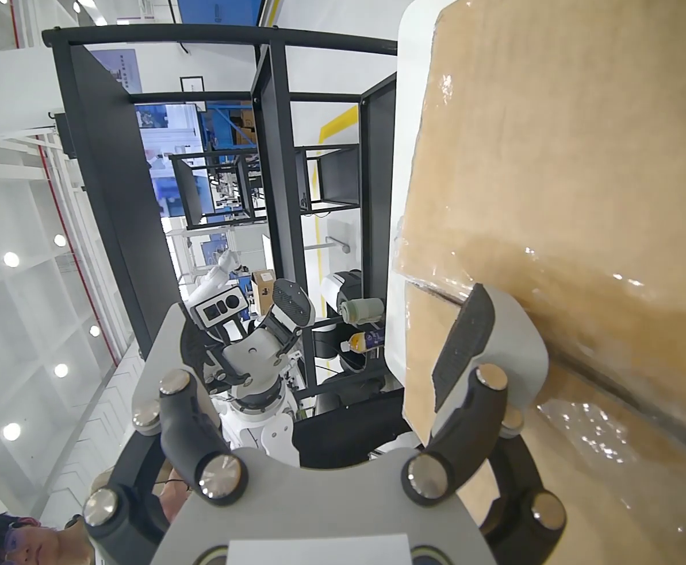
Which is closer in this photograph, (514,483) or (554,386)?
(514,483)

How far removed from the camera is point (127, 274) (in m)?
0.481

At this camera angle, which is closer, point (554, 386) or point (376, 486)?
point (376, 486)

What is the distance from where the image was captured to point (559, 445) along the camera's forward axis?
9.0 centimetres

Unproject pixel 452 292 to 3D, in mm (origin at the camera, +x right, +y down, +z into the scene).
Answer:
(52, 5, 133)

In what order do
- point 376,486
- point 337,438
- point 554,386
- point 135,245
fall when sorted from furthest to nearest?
1. point 337,438
2. point 135,245
3. point 554,386
4. point 376,486

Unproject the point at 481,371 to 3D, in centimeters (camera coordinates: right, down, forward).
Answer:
(3.1, 2.0, 6.4)

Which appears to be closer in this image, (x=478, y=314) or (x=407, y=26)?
(x=478, y=314)

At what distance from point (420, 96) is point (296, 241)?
1.133 ft

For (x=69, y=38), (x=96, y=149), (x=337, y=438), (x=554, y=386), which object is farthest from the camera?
(x=337, y=438)

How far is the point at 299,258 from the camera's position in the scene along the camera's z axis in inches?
23.22

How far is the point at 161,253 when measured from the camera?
0.662 meters

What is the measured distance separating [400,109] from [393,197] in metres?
0.134

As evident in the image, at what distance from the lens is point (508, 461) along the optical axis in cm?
7.3

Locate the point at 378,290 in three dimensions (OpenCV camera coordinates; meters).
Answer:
(0.122, 0.026, 0.992)

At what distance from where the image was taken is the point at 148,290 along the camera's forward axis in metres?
0.556

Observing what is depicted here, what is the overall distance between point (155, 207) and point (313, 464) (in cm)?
82.6

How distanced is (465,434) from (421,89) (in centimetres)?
41.1

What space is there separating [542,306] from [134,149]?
76.6 cm

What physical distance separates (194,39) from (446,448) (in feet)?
1.885

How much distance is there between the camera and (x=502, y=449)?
74 millimetres

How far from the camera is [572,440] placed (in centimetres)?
8.9

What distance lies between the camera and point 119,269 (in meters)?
0.471
